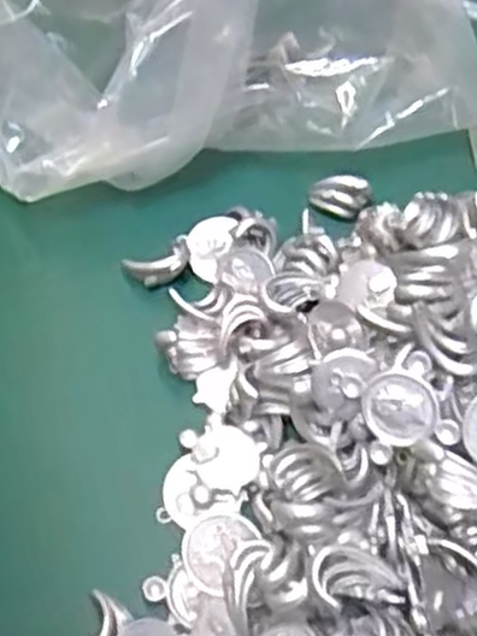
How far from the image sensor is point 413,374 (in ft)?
1.039

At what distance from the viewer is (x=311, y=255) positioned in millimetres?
380

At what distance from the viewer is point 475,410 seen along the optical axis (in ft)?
1.012

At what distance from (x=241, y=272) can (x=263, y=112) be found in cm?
7.9

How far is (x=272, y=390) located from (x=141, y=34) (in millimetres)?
157

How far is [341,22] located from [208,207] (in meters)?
0.136

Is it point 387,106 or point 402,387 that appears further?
point 387,106

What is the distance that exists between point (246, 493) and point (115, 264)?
0.123m

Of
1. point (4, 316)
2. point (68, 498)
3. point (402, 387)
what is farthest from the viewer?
point (4, 316)

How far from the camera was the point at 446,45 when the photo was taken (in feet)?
1.423

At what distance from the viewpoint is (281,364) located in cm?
34.9

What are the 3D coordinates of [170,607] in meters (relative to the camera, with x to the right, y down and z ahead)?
(-0.024, 0.099, 0.327)

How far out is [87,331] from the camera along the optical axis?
402 mm

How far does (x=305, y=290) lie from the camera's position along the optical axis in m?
0.373

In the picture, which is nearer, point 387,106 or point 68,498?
point 68,498

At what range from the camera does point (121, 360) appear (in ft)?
1.296

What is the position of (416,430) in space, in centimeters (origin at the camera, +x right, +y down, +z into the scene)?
(5.9, 3.7, 31.7)

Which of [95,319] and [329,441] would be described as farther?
[95,319]

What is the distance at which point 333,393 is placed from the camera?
1.073 feet

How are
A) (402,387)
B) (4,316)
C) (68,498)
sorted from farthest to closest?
(4,316)
(68,498)
(402,387)

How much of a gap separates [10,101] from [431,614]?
27.9 cm

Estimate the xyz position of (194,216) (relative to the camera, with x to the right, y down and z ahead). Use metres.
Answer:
(-0.020, -0.046, 0.408)
